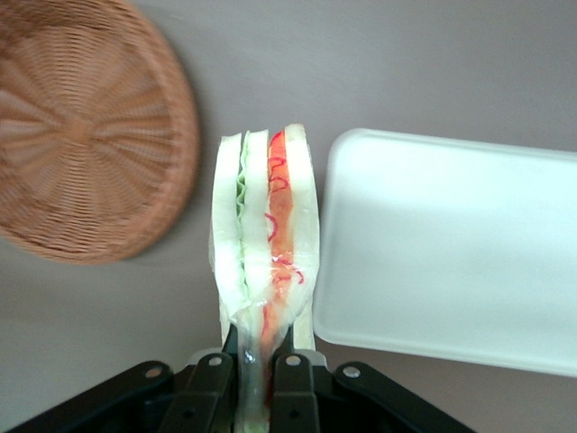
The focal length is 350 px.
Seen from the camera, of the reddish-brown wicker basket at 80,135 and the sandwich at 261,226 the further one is the reddish-brown wicker basket.
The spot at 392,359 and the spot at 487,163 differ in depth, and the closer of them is the spot at 487,163.
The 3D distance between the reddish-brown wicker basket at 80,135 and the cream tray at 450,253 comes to 44.8 centimeters.
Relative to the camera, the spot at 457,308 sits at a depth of 42.8 centimeters.
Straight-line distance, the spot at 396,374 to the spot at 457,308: 12.2 centimeters.
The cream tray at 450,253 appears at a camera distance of 41.1 centimeters.
